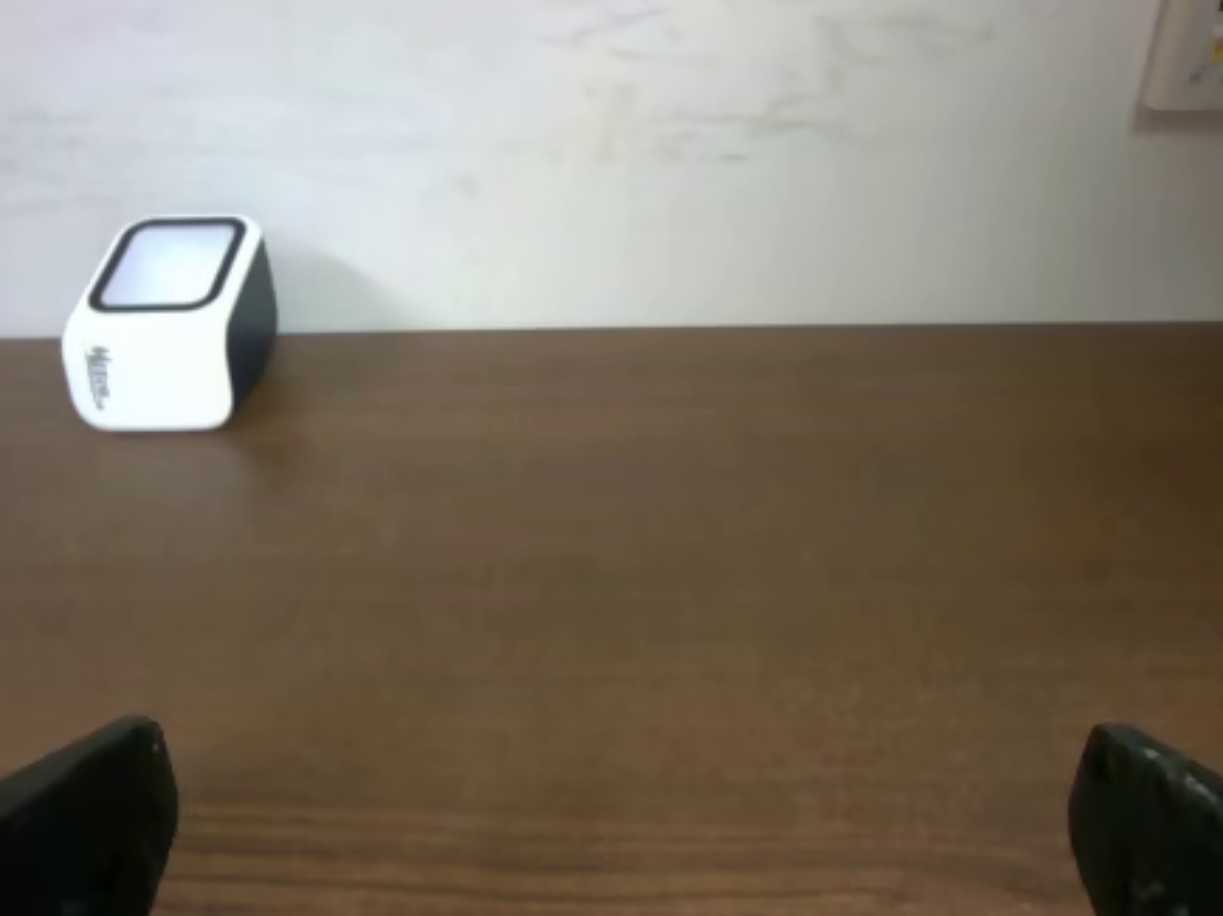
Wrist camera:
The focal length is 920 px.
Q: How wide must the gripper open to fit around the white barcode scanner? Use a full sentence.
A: A grasp on the white barcode scanner requires a jaw opening of about 115 mm.
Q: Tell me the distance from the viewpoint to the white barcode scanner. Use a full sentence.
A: From the viewpoint of this photo, the white barcode scanner is 491 mm away.
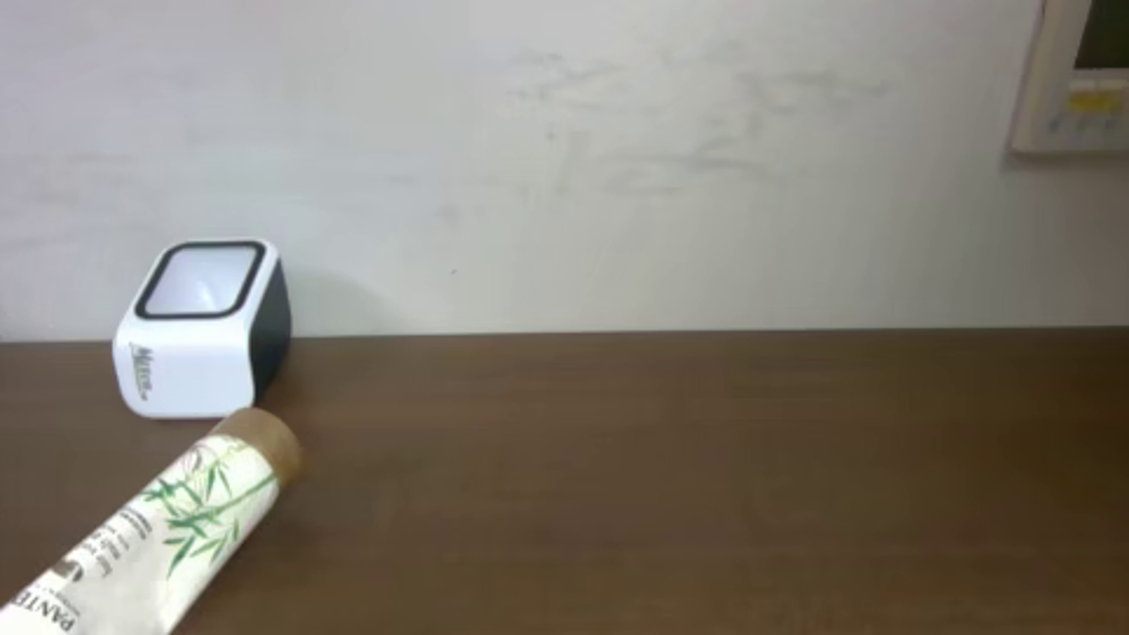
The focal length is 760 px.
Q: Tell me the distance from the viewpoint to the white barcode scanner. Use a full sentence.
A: From the viewpoint of this photo, the white barcode scanner is 491 mm away.
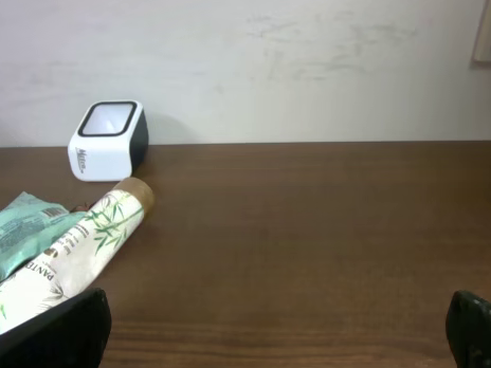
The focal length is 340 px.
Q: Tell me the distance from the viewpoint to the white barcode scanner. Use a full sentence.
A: From the viewpoint of this photo, the white barcode scanner is 491 mm away.
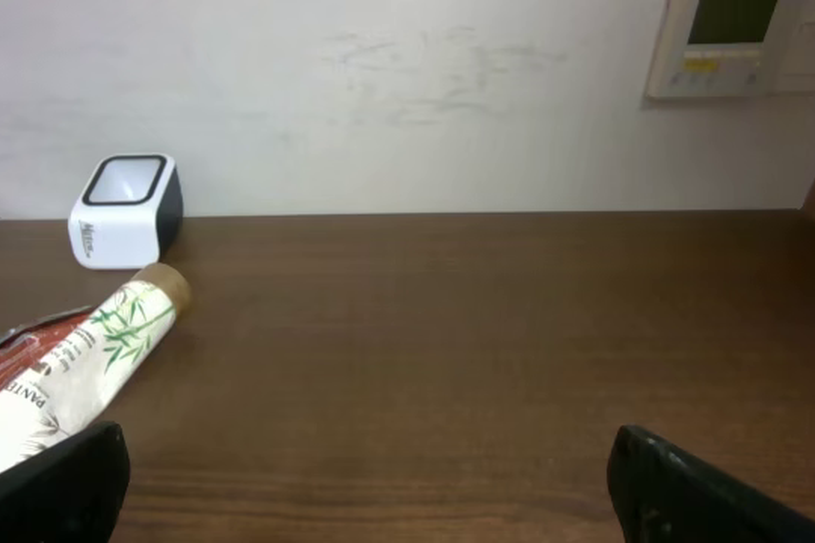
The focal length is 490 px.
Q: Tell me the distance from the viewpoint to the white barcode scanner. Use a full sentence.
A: From the viewpoint of this photo, the white barcode scanner is 491 mm away.
